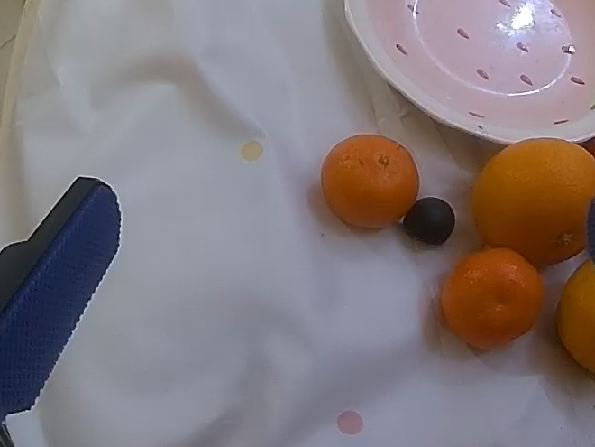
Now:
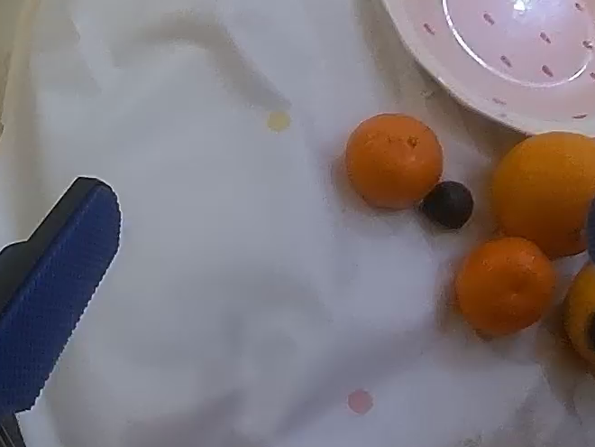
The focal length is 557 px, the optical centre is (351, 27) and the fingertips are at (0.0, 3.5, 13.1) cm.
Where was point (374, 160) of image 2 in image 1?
[347, 181]
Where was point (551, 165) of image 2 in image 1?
[531, 173]
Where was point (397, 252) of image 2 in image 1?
[380, 271]
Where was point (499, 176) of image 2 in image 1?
[480, 188]
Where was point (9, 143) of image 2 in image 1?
[1, 191]
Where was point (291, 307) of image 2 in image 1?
[275, 331]
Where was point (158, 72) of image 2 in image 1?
[134, 112]
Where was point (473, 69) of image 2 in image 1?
[448, 84]
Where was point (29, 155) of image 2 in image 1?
[18, 200]
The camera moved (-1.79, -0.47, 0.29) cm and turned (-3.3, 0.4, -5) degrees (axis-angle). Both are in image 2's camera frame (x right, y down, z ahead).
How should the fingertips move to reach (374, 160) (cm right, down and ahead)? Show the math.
Same point in image 1: (347, 181)
Lens distortion: small
With the camera's turn undone = (347, 181) rotated by (3.3, -0.4, 5) degrees = (331, 146)
Parallax in x = 331 - 374 = -43 px
Pixels from centre = 331 - 351 = -20 px
Depth = (focal length * move right - pixels from centre * move ahead) / parallax = (557 * (-1.79) - (-20) * 0.29) / (-43) = (-997.03 - (-5.8)) / (-43) = -991.23 / (-43) = 23.1 cm
Right of the camera = (x - centre x) * depth / focal length = (374 - 351) * 23.1 / 557 = 1.0 cm
Down from the camera = (y - centre y) * depth / focal length = (160 - 27) * 23.1 / 557 = 5.5 cm
Offset = (right, down, depth) - fingertips = (1.0, 5.5, 23.1) - (0.0, 3.5, 13.1) = (1.0, 2.0, 10.0) cm
Is that point where the fingertips would close? no
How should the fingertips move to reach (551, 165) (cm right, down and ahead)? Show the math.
Same point in image 1: (531, 173)
Lens distortion: too large to triangulate
Depth: about 23.0 cm
Right of the camera: about 8.9 cm
Down from the camera: about 6.1 cm
Offset = (right, down, depth) - fingertips = (8.9, 6.1, 23.0) - (0.0, 3.5, 13.1) = (8.9, 2.6, 9.9) cm
Is that point where the fingertips would close? no
